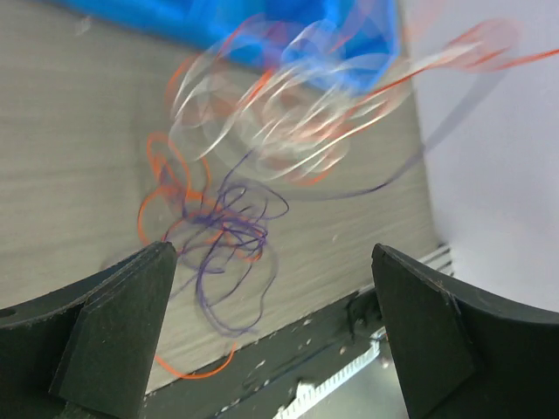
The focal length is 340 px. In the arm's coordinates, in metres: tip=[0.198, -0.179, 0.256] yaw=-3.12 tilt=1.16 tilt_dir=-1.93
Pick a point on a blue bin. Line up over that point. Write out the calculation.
Blue bin: at (201, 24)
Going straight down, the gripper lands at: (110, 257)
Offset right in the picture ~ 0.053 m
Offset up in the picture ~ 0.238 m
Picture right, in the arm's axes = (cos(yaw), sin(yaw)) = (cos(-3.12), sin(-3.12)) = (-1.000, -0.022)
Picture up, in the arm's axes = (-sin(yaw), cos(yaw)) = (0.022, -1.000)
Move = offset right * picture right + offset up * picture up = 0.053 * (-1.000, -0.022) + 0.238 * (0.022, -1.000) = (-0.048, -0.239) m
New position = tip + move = (0.198, -0.179) + (-0.048, -0.239) = (0.150, -0.418) m
Length of the move = sqrt((-0.048)**2 + (-0.239)**2) = 0.244 m
Already lined up (within 0.02 m)? 0.244 >= 0.02, so no
